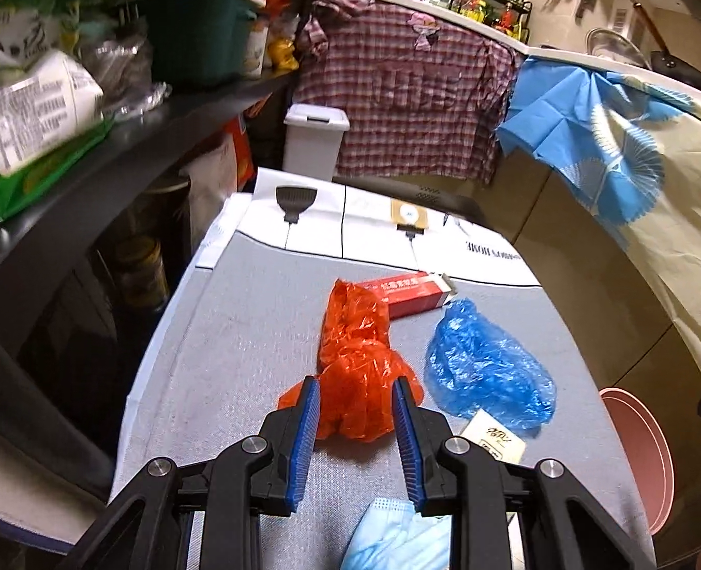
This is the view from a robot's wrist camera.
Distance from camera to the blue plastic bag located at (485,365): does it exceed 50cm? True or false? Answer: false
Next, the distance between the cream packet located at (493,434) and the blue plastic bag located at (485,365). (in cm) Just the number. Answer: 6.6
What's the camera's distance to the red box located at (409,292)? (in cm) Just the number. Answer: 31.5
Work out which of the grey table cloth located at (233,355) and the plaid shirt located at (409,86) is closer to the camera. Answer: grey table cloth
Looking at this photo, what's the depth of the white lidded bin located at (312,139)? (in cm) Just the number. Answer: 87.8
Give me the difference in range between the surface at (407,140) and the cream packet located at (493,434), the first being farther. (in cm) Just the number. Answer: 89.6
